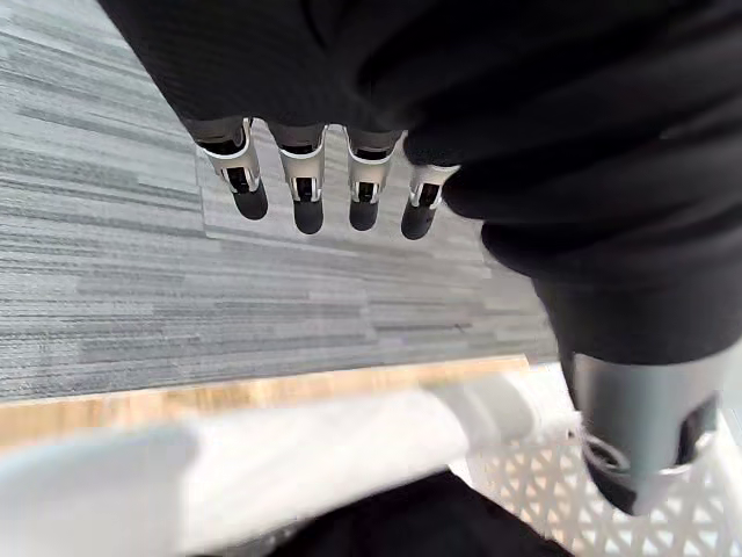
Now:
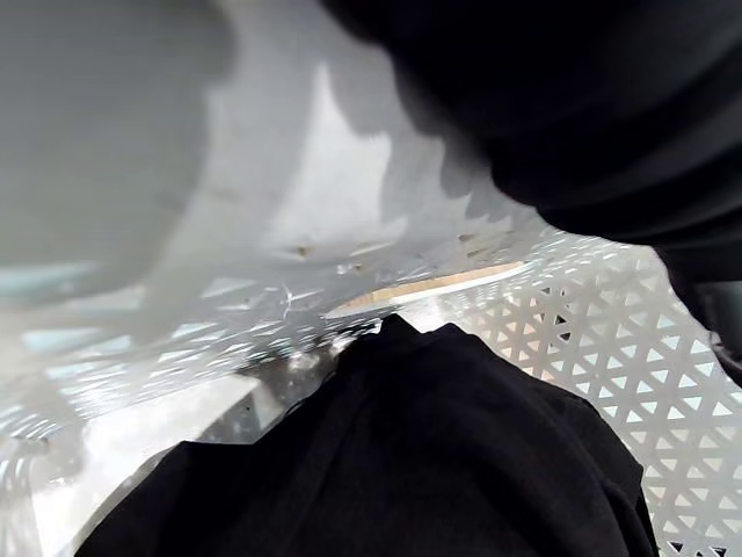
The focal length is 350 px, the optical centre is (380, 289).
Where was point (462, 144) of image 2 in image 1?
out of view
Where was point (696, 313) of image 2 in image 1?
on the gripper
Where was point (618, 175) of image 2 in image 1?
on the gripper
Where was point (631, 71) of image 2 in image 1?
on the gripper
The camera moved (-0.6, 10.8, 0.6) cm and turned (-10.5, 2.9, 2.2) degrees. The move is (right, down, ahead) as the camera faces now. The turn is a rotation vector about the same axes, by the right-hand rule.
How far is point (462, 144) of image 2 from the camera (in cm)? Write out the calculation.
Same point in image 1: out of view, so can't triangulate
Depth by eye: about 4.8 cm
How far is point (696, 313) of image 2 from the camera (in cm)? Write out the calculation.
Same point in image 1: it moves with the camera, so can't triangulate
Depth by eye: about 7.8 cm
